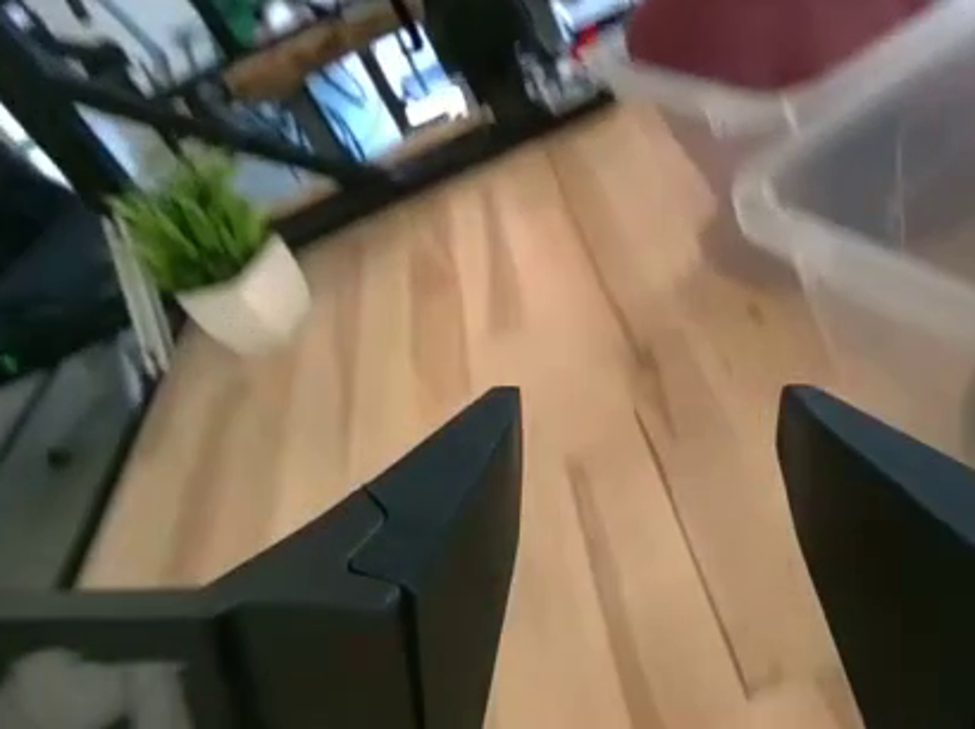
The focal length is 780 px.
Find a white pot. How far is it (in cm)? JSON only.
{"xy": [241, 296], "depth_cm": 59.2}
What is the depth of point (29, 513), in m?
2.381
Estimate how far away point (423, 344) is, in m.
0.553
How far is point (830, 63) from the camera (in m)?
0.378
